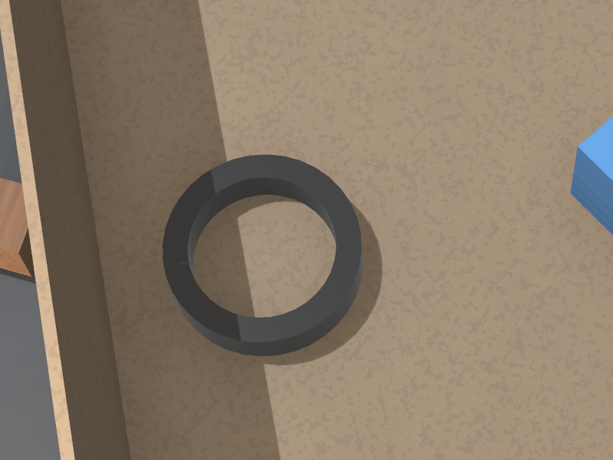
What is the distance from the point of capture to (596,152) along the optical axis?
1027 mm

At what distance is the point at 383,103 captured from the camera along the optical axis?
1114 millimetres

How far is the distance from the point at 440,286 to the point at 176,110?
173 mm

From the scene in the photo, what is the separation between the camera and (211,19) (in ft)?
3.73

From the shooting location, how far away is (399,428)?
1050 mm

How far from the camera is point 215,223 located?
1096 mm

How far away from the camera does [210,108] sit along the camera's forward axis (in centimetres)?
111.9

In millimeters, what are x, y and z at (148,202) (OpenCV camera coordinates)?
(-84, -15, 1102)

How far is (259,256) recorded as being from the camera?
108.8 centimetres

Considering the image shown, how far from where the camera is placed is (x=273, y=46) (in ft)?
3.71

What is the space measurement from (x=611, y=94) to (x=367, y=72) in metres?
0.13

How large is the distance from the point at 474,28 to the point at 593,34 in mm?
64

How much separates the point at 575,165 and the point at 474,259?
0.243 ft

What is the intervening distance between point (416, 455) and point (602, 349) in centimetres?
10.9

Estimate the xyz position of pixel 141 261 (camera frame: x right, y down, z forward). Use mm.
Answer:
(-86, 17, 1091)

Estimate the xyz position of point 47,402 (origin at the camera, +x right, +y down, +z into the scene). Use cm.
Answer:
(-13.3, 8.8, 107.0)

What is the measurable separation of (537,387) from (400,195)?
0.12 m

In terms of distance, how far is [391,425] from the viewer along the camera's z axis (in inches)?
41.39
